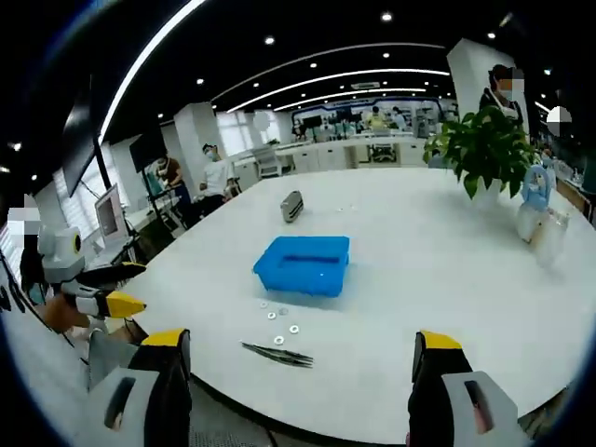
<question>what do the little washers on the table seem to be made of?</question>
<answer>they look like they're made of metal.</answer>
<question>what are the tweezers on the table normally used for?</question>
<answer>picking up small things</answer>
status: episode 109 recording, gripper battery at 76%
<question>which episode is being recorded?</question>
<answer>episode 109 is being recorded.</answer>
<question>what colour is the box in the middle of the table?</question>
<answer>the box is blue.</answer>
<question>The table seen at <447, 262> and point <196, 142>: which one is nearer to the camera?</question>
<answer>The table seen at <447, 262></answer>
